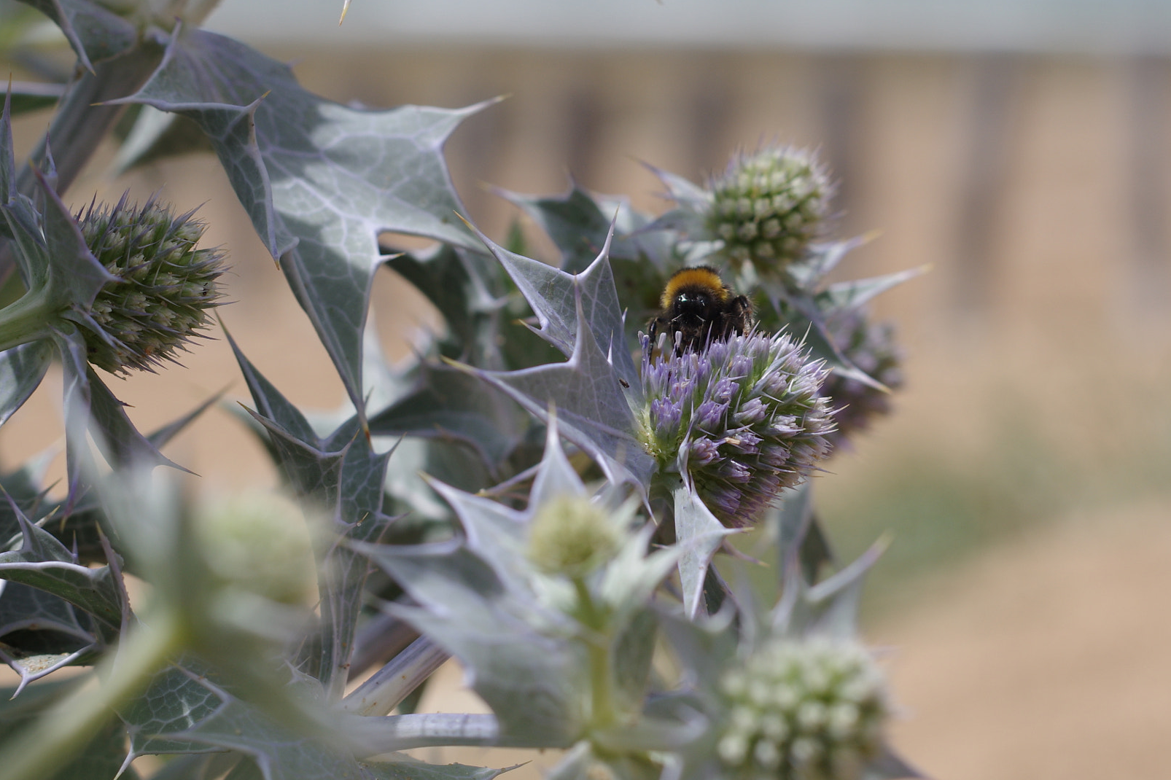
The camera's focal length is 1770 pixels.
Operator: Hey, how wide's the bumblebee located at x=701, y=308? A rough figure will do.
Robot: 1 cm
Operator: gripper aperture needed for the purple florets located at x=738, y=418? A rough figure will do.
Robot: 2 cm
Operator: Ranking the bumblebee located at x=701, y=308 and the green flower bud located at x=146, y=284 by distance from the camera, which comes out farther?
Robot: the bumblebee
